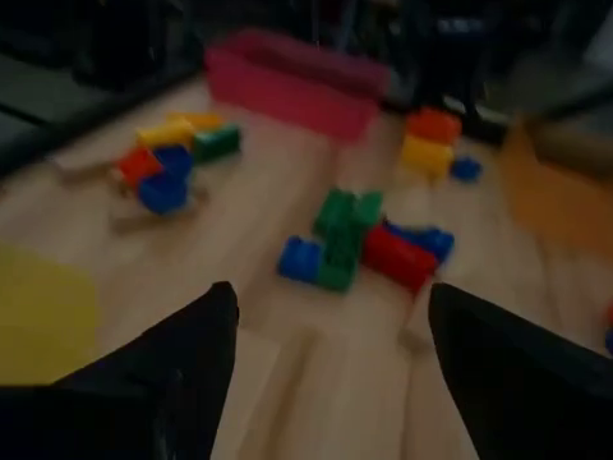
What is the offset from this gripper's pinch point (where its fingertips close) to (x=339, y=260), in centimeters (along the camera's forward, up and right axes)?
(24.4, -0.5, 1.9)

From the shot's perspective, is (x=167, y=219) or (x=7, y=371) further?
(x=167, y=219)

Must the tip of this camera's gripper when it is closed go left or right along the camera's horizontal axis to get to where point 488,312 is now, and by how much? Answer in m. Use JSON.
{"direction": "right", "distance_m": 0.029}

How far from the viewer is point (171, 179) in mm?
364

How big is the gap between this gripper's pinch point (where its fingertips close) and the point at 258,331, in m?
0.21

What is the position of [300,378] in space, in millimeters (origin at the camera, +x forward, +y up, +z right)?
(282, -102, -4)

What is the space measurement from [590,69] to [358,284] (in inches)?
206.41

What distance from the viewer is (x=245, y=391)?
0.872 ft

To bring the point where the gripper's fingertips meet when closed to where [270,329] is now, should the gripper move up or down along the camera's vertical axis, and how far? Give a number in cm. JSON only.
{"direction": "down", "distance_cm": 5.4}

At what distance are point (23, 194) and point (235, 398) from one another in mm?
268

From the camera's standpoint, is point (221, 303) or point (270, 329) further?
point (270, 329)

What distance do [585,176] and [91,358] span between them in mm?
744

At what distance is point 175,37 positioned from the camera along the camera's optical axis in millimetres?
3113

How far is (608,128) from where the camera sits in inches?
25.85

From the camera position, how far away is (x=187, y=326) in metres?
0.08

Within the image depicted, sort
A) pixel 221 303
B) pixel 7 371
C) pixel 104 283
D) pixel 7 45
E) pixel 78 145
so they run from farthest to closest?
pixel 7 45 > pixel 78 145 > pixel 104 283 > pixel 7 371 > pixel 221 303

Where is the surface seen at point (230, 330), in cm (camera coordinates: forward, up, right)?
(9.5, -2.3, -1.8)

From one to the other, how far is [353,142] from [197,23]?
348.5 centimetres

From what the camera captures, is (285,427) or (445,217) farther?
(445,217)

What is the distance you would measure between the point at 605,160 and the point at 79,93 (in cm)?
249.5

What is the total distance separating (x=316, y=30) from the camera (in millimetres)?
3244

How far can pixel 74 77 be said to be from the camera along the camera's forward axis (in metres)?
2.44

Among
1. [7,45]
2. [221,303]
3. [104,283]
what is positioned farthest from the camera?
[7,45]

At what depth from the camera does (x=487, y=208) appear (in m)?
0.53

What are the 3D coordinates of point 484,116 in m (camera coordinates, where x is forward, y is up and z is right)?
(0.750, 0.204, 0.322)

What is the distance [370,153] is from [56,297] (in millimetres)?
436

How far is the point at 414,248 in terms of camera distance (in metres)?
0.37
